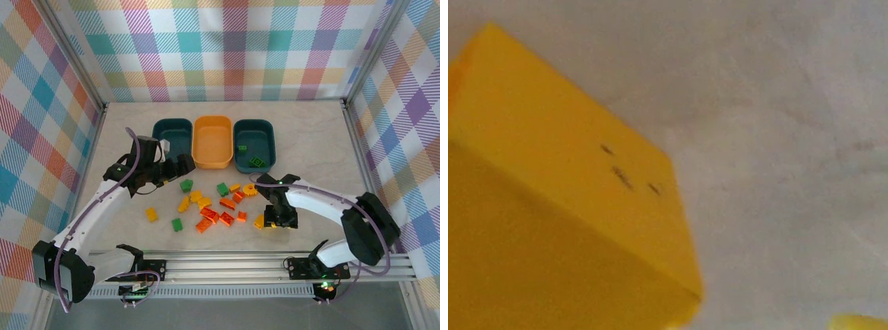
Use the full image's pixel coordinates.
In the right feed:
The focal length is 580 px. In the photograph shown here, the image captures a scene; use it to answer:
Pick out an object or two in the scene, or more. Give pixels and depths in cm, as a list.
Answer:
- yellow brick [515, 245]: 6.4 cm

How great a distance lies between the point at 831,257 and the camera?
0.118 m

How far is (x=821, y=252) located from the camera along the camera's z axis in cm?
11.7

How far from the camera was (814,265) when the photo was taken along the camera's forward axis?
118mm

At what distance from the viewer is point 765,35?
8.8 centimetres

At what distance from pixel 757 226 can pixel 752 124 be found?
2.3cm

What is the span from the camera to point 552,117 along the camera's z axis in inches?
2.95

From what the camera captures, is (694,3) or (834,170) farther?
(834,170)

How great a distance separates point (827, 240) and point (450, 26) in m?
0.079

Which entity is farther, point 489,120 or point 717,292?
point 717,292

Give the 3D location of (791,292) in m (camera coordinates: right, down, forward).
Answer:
(0.025, 0.026, 0.122)

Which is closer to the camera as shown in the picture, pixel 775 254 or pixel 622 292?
pixel 622 292

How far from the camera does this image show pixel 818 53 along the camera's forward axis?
91 mm

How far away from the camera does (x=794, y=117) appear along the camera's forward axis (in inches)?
3.83

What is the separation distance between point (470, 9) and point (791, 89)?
0.051 meters

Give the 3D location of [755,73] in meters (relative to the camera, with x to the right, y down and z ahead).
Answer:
(0.014, -0.015, 0.091)

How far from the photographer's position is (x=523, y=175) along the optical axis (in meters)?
0.061
